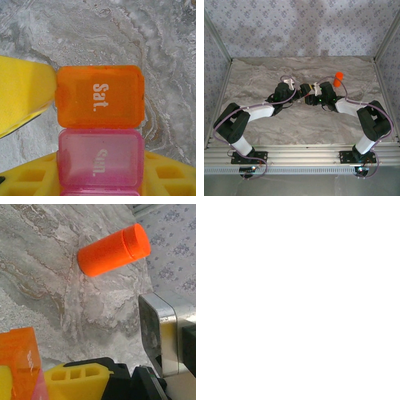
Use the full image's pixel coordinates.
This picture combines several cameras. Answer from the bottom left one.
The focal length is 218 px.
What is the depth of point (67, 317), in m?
0.303
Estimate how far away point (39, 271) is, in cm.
28.0
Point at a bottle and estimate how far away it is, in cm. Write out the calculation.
Location: (114, 250)
Edge pixels: (78, 266), (147, 237)
Span in pixels = √((147 - 78)² + (266 - 237)²) = 75 px
Real span ≈ 11.9 cm
Depth = focal length × real span / span in pixels = 218 × 11.9 / 75 = 34.6 cm
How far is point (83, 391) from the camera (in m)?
0.148
